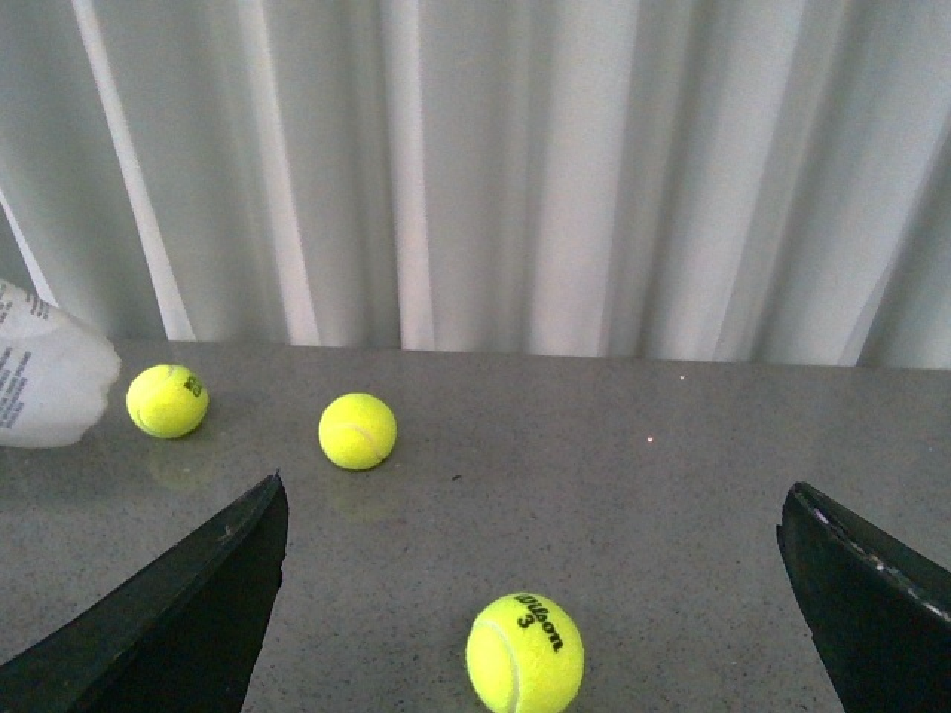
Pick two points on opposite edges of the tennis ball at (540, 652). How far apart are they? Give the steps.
Actual span: about 6.6 cm
Edge pixels: (465, 652), (583, 652)
Span in the image = 583 - 465 = 118 px
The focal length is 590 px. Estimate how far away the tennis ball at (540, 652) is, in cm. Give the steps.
Distance = focal length * actual span / span in the image = 590 * 6.6 / 118 = 33.0 cm
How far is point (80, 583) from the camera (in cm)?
41.8
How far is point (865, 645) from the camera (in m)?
0.08
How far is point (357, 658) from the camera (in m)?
0.37
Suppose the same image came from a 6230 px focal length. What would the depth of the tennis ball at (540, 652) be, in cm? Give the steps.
Distance = focal length * actual span / span in the image = 6230 * 6.6 / 118 = 348.5 cm
